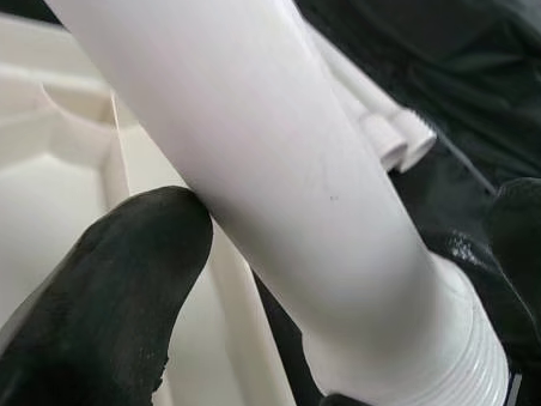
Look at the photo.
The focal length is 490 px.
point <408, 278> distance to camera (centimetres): 9.3
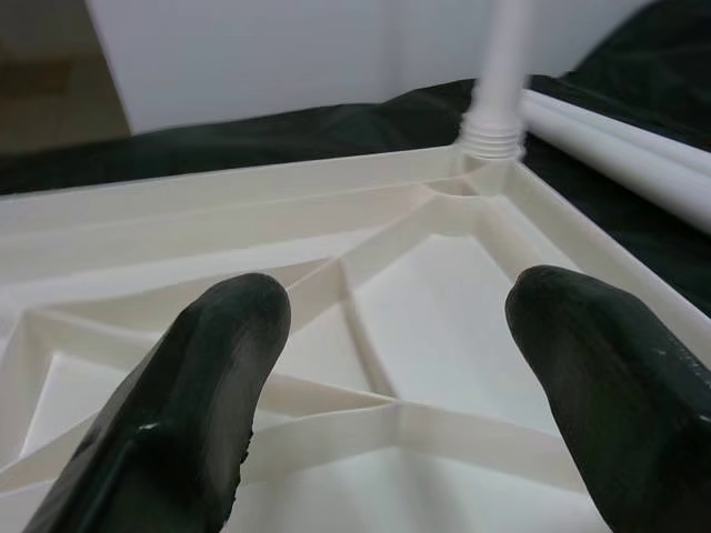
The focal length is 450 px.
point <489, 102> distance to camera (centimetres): 32.2
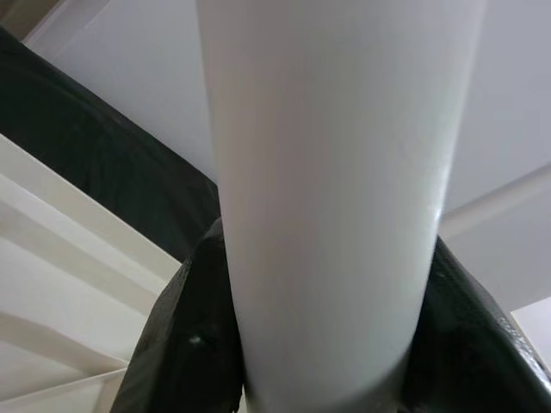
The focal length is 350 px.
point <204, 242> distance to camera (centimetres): 6.9
